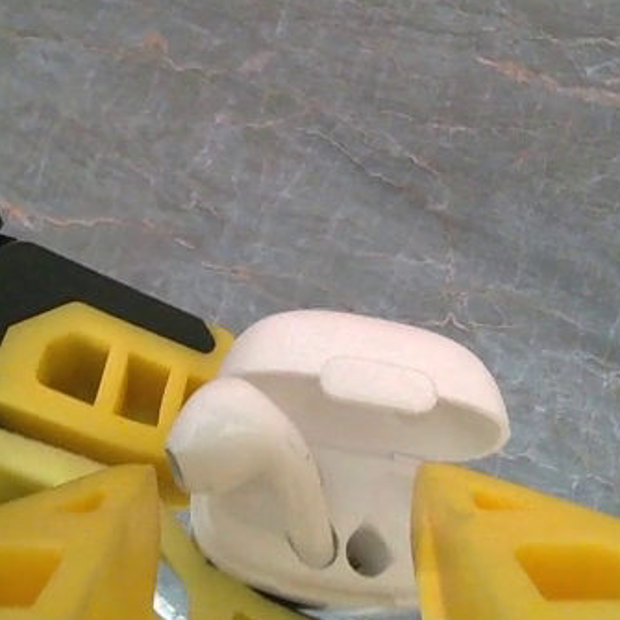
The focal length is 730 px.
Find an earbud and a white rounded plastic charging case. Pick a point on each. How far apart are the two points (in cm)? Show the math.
Earbud: pixel (232, 439), depth ≈ 9.7 cm
White rounded plastic charging case: pixel (384, 396), depth ≈ 10.1 cm
Gap across the image ≈ 2.1 cm
Depth gap = 10.1 - 9.7 = 0.4 cm
Straight-line distance = sqrt(gap across the image^2 + depth gap^2) = sqrt(2.1^2 + 0.4^2) = 2.1 cm
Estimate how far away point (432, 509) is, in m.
0.082
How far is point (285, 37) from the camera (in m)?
0.484
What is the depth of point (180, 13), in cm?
50.5
